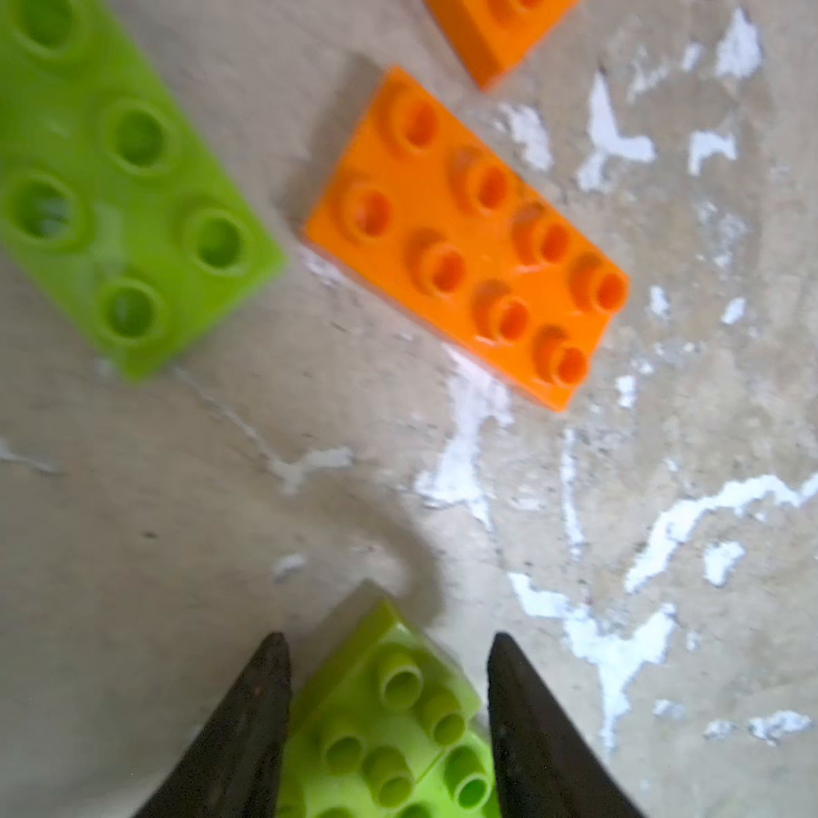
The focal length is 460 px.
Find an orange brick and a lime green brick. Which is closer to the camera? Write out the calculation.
Orange brick: at (424, 217), depth: about 8.2 cm
Lime green brick: at (20, 89), depth: about 6.0 cm
Compare the depths: 6.0 < 8.2
Closer to the camera: lime green brick
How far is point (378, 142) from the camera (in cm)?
7.7
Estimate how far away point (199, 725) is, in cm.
9.3
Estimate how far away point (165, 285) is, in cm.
6.9
